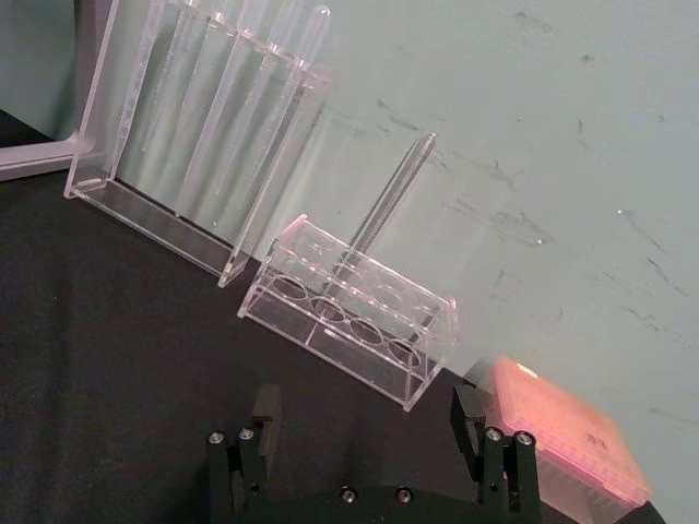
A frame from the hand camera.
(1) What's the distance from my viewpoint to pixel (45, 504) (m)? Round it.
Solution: About 0.17 metres.
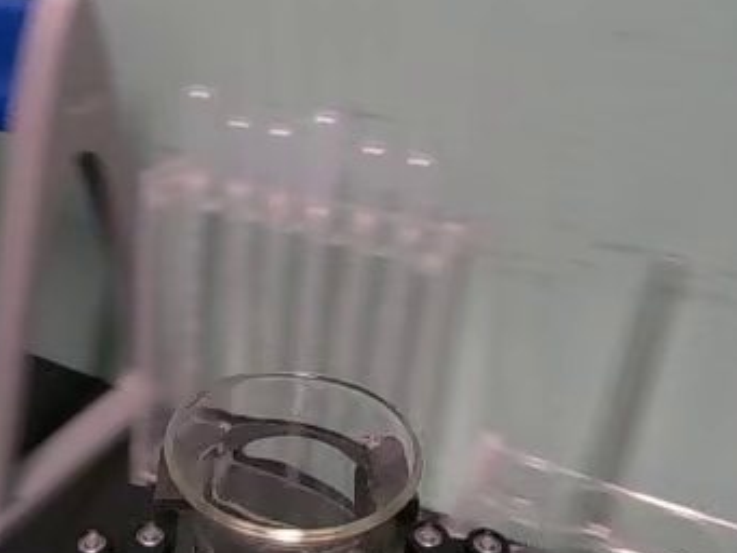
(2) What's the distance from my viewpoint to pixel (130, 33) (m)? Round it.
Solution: About 0.47 metres.
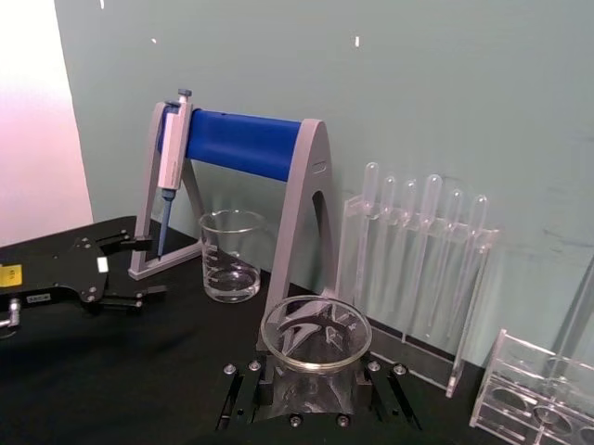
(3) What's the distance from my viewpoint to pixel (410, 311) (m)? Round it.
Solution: About 0.47 metres.
